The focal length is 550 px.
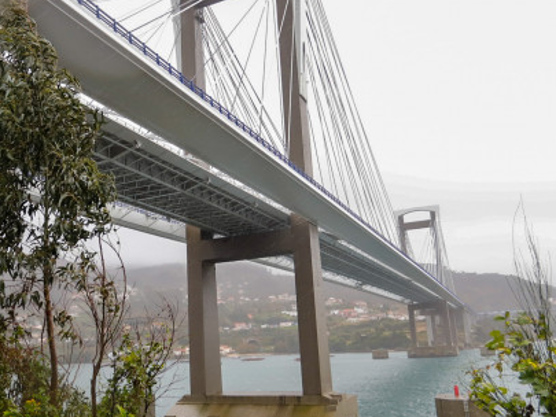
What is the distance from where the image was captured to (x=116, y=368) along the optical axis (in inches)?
188

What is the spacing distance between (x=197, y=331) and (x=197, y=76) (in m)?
10.5

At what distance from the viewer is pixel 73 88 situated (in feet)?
16.7

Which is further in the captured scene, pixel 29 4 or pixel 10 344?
pixel 29 4

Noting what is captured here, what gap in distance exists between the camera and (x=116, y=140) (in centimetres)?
1346

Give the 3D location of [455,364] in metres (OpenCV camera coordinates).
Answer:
(17.91, 15.83, 58.25)

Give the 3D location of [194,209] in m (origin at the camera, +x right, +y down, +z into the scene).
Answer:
(-3.23, 0.01, 20.99)

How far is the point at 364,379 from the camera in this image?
47522 mm

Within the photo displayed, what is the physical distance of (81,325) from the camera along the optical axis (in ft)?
20.8

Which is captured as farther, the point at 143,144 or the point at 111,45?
the point at 143,144

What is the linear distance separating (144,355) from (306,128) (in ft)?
59.1

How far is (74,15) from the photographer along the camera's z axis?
28.9 ft

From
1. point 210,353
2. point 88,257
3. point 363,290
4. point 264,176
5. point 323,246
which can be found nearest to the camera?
point 88,257

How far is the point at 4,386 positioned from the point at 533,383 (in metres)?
4.64

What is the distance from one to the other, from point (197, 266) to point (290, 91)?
27.8ft

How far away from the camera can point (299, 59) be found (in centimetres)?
2094

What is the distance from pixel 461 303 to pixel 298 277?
168 feet

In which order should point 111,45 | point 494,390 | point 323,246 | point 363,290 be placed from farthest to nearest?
point 363,290
point 323,246
point 111,45
point 494,390

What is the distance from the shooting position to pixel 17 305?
4.87m

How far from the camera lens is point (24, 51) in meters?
4.62

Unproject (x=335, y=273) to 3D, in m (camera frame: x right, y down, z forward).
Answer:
(3.92, 4.49, 38.95)

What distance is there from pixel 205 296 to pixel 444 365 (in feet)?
136
